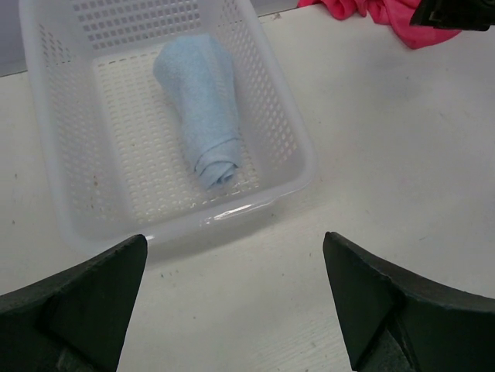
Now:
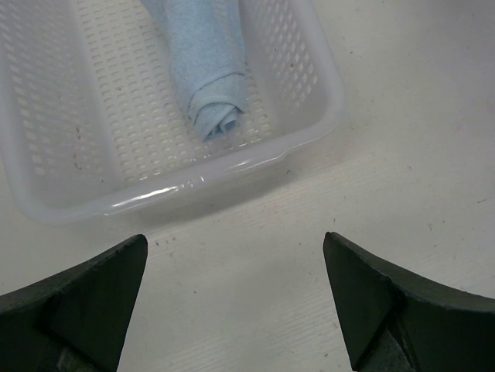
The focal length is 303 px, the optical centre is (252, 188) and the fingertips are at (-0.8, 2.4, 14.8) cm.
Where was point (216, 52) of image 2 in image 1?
[221, 123]
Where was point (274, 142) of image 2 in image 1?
[266, 192]
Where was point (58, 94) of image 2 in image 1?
[80, 146]
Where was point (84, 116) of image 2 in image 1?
[102, 166]
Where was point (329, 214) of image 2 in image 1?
[306, 250]
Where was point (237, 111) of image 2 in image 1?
[234, 167]
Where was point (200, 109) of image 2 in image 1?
[207, 165]
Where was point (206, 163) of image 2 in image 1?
[211, 207]
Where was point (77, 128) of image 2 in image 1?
[95, 175]
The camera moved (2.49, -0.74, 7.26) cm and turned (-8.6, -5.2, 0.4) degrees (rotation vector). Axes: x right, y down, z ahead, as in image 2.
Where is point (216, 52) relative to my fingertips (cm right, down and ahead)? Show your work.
Match in image 1: (221, 123)
Lens distortion: small
Corrected for the turn = (221, 123) rotated by (8.6, 5.2, -0.4) degrees = (247, 74)
Parallax in x = 247 - 216 = 31 px
Pixels from centre = 247 - 252 = -5 px
Depth = (focal length * move right - pixels from centre * move ahead) / parallax = (303 * 2.49 - (-5) * 7.26) / 31 = (754.47 - (-36.3)) / 31 = 790.77 / 31 = 25.5 cm
Right of the camera ~ -3.0 cm
Down from the camera ~ -11.6 cm
Offset = (right, down, depth) - fingertips = (-3.0, -11.6, 25.5) - (-0.8, 2.4, 14.8) = (-2.2, -14.0, 10.7) cm
Between the fingers? no
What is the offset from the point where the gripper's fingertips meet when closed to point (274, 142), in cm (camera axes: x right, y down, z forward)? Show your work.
Match in image 1: (266, 192)
Lens distortion: small
Corrected for the turn = (266, 192) rotated by (8.6, 5.2, -0.4) degrees = (294, 146)
Parallax in x = 294 - 274 = 20 px
Pixels from centre = 294 - 252 = 42 px
Depth = (focal length * move right - pixels from centre * move ahead) / parallax = (303 * 2.49 - 42 * 7.26) / 20 = (754.47 - 304.92) / 20 = 449.55 / 20 = 22.5 cm
Right of the camera = (x - centre x) * depth / focal length = (274 - 252) * 22.5 / 303 = 1.6 cm
Down from the camera = (y - centre y) * depth / focal length = (142 - 188) * 22.5 / 303 = -3.4 cm
Offset = (right, down, depth) - fingertips = (1.6, -3.4, 22.5) - (-0.8, 2.4, 14.8) = (2.4, -5.8, 7.7) cm
Between the fingers? no
